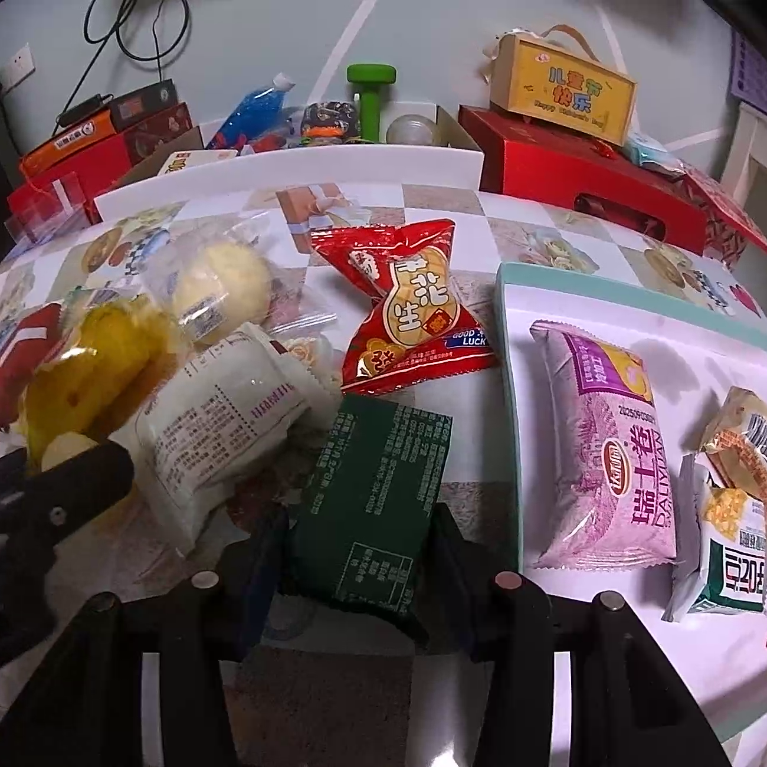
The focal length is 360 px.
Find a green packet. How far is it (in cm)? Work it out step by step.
Pixel: (363, 515)
Edge pixels: (304, 489), (430, 520)
Span in the image = √((430 − 304)² + (520 − 489)²) = 130 px
Actual span ≈ 3.9 cm
Depth = focal length × actual span / span in the image = 360 × 3.9 / 130 = 10.8 cm
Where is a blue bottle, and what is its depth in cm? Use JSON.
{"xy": [258, 110], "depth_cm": 37.5}
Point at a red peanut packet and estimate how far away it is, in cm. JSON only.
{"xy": [419, 334], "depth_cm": 14.4}
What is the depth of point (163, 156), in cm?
37.7
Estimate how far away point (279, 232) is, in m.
0.22
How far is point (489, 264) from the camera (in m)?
0.20
